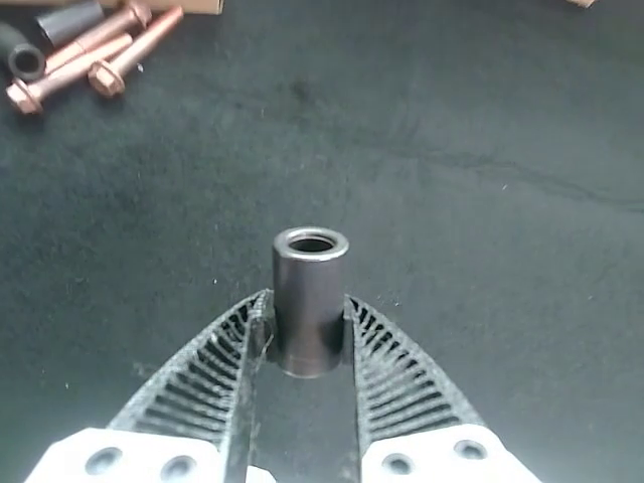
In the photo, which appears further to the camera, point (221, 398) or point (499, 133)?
point (499, 133)

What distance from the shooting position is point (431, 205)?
0.975 ft

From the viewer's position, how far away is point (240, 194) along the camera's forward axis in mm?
271

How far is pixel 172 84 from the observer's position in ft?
0.925

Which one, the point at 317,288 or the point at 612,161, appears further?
the point at 612,161

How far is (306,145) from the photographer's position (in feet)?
0.953

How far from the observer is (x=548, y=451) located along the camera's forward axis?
266 mm

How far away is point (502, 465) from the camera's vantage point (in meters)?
0.074

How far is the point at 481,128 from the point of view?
32.6 centimetres

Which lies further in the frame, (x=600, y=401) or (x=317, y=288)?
(x=600, y=401)

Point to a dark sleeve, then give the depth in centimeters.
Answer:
[310, 287], 12.0 centimeters

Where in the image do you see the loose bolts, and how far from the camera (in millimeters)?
(96,45), 267 millimeters

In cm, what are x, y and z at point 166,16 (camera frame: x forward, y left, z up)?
(28.7, 9.4, 13.6)

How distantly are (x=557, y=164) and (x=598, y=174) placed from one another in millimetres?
34

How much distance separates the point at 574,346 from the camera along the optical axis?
29.0 centimetres

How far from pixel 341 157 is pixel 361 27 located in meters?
0.107

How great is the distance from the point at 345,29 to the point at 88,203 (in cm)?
20.8

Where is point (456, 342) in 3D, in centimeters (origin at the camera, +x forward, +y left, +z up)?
(27.3, -8.3, -6.4)

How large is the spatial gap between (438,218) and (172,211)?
16.4cm
